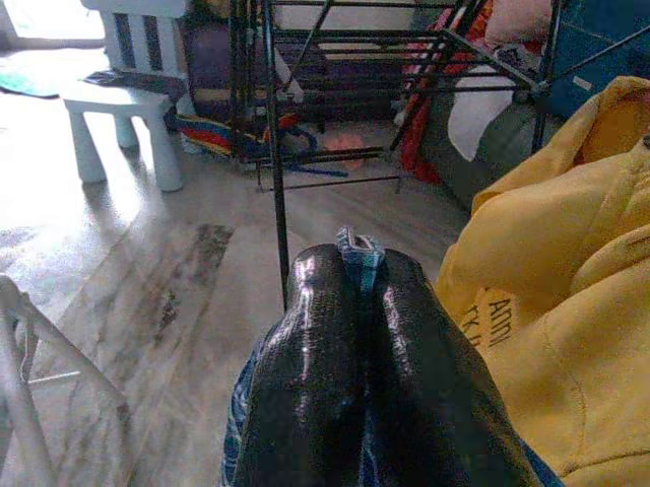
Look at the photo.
- am i right that the surface at (175, 95) is further from camera than the surface at (94, 412)
(yes/no)
- yes
- Let me know the depth of the surface at (77, 116).
- about 108.3 centimetres
- In this picture, how far from the camera is the surface at (179, 254)?
- about 104.3 centimetres
- Distance of the surface at (175, 291) from the lens?
- about 95.6 centimetres
- Which one is more in the foreground, the surface at (377, 289) or the surface at (170, 39)?
- the surface at (377, 289)
- Based on this photo, what's the distance between the surface at (170, 39) and the surface at (377, 289)?
- about 130.9 centimetres
